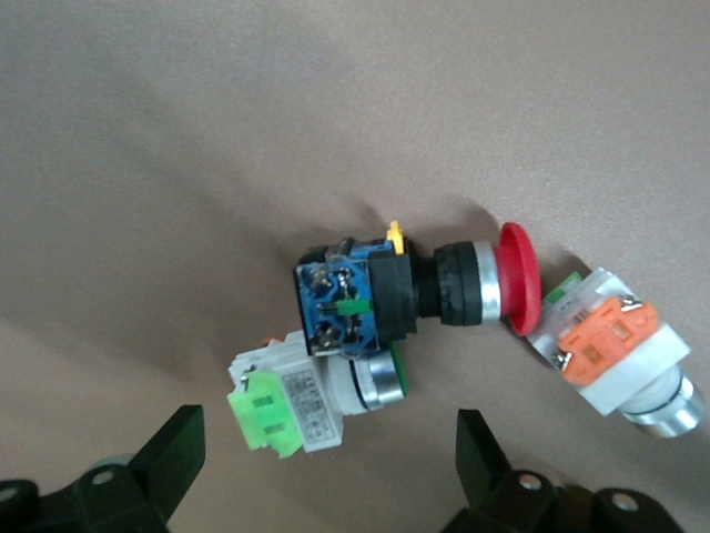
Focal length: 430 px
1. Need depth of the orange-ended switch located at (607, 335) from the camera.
140 millimeters.
